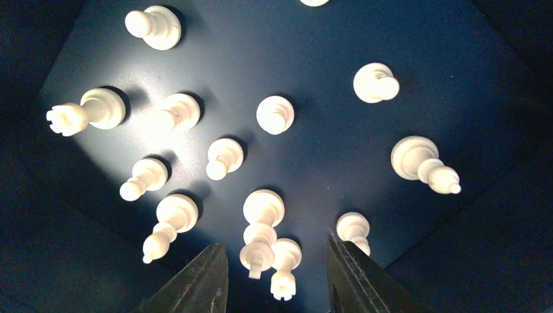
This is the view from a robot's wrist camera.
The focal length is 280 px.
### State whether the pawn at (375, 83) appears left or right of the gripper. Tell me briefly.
Relative to my fingers, the pawn at (375, 83) is on my right.

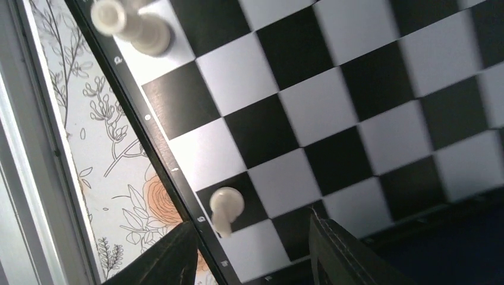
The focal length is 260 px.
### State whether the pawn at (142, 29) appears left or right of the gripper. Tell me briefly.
Relative to my fingers, the pawn at (142, 29) is on my left.

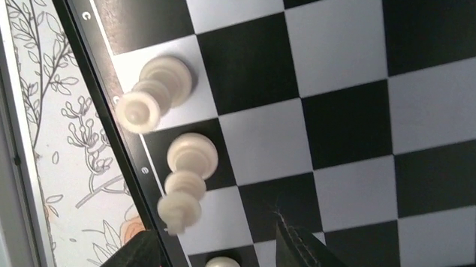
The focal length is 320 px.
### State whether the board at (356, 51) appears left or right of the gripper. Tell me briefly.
Relative to my fingers, the board at (356, 51) is on my right.

